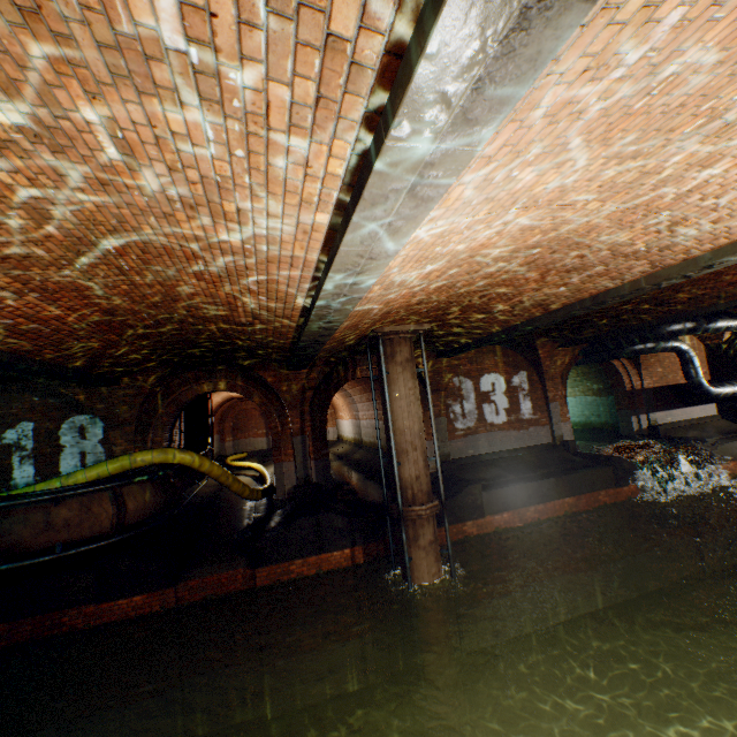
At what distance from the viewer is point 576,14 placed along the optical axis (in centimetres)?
135

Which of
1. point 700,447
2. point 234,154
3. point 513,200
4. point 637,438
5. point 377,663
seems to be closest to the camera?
point 234,154

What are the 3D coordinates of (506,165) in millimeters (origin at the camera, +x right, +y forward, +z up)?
(995, 2664, 1469)

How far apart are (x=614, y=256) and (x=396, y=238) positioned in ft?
12.7

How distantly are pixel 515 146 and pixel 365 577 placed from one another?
410 inches

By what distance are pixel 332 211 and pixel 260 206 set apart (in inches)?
22.0

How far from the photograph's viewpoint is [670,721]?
866 cm

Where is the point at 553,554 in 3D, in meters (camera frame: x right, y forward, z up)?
(5.79, 11.54, -5.82)

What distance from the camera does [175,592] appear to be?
878cm

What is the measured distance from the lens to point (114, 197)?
2814 millimetres

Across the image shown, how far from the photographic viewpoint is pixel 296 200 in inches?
107

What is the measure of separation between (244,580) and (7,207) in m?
9.32

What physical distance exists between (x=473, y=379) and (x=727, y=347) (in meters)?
13.1

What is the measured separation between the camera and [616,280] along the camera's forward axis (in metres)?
5.87

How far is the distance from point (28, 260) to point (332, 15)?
387cm

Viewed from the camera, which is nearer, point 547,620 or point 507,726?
point 507,726

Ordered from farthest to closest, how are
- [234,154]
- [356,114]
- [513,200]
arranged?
1. [513,200]
2. [234,154]
3. [356,114]

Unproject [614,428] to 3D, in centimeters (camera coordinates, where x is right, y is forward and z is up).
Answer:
(1172, 1756, -288)

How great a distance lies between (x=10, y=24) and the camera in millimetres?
1581

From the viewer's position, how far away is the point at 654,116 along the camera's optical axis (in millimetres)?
2611

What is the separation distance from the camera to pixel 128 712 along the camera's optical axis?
8.24 meters

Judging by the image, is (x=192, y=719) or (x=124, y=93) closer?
(x=124, y=93)

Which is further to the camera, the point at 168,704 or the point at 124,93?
the point at 168,704
